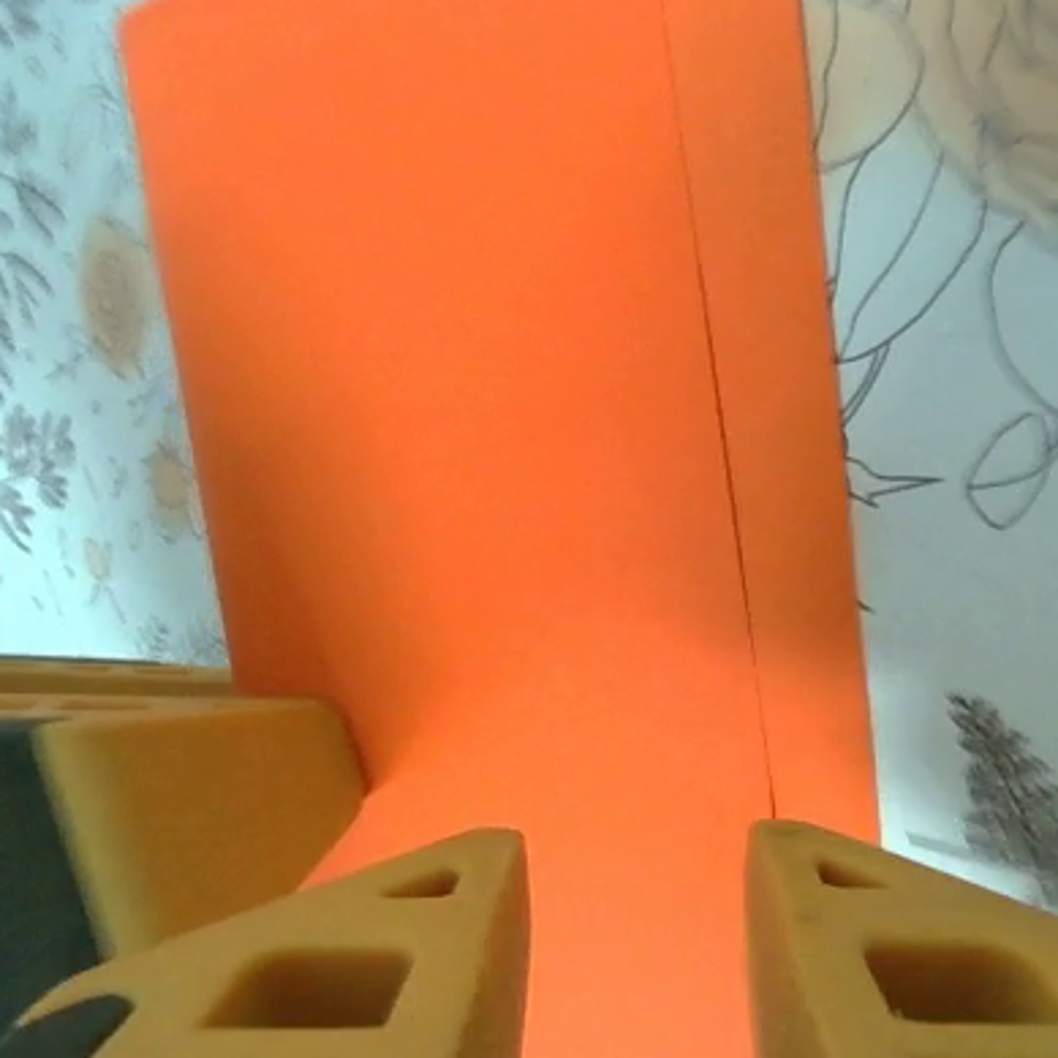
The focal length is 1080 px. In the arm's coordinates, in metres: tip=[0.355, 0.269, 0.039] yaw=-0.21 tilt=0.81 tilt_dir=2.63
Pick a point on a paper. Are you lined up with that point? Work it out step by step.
Paper: at (496, 384)
Where the gripper would land if it went straight down: (800, 783)
Offset right in the picture ≈ -0.040 m
Offset up in the picture ≈ 0.038 m
Picture right, in the arm's axes = (cos(yaw), sin(yaw)) = (cos(-0.21), sin(-0.21)) = (0.978, -0.208)
Picture up, in the arm's axes = (-sin(yaw), cos(yaw)) = (0.208, 0.978)
Move = offset right × picture right + offset up × picture up = -0.040 × (0.978, -0.208) + 0.038 × (0.208, 0.978) = (-0.031, 0.045) m
New position = tip + move = (0.355, 0.269) + (-0.031, 0.045) = (0.324, 0.314) m
Length of the move = √((-0.031)² + 0.045²) = 0.055 m
Lined up (within 0.02 m)? 0.055 ≥ 0.02, so no
